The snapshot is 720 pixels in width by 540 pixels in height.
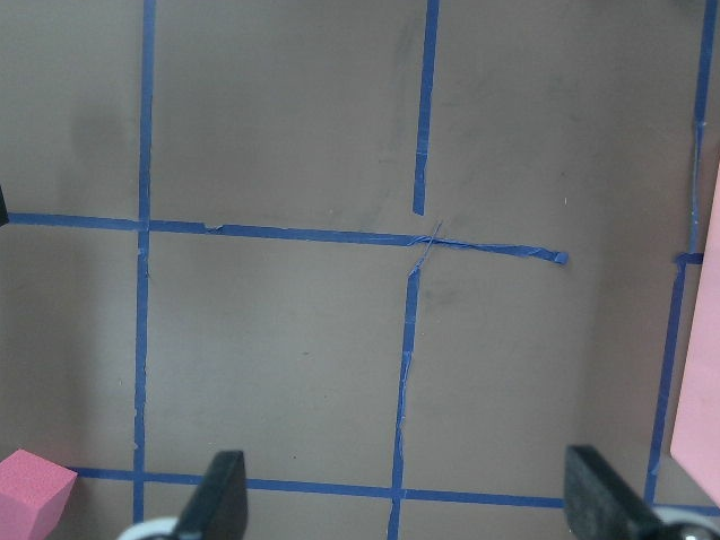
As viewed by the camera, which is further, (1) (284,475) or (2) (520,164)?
(1) (284,475)

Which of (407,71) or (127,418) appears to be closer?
(407,71)

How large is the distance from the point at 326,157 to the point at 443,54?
5.22 inches

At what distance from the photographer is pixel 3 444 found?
19.42 inches

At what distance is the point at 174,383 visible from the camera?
0.483 m

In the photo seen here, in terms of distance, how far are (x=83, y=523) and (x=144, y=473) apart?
3.18 inches

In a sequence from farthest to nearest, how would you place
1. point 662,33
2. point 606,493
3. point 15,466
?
point 15,466
point 662,33
point 606,493

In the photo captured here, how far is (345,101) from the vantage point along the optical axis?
453mm

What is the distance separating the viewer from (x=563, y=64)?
0.446 metres

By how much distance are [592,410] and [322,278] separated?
0.902 feet

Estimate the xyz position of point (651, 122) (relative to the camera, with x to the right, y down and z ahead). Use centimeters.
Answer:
(25.1, -12.7, 45.0)

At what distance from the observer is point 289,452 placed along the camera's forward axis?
0.488m

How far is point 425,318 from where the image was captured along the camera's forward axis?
472mm

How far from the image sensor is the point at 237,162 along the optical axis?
460 mm

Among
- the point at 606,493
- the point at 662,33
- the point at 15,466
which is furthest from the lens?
the point at 15,466

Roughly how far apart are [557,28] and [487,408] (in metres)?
0.337

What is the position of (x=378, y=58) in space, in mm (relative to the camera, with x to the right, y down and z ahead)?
(15, -181, 449)

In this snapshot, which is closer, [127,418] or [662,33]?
[662,33]

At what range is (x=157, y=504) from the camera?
0.496 m

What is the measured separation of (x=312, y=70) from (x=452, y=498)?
407 millimetres

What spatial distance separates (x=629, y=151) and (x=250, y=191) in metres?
0.331

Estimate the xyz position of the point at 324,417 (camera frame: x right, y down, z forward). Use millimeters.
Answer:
(-32, 136, 484)

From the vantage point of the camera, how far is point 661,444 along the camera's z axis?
1.578 ft
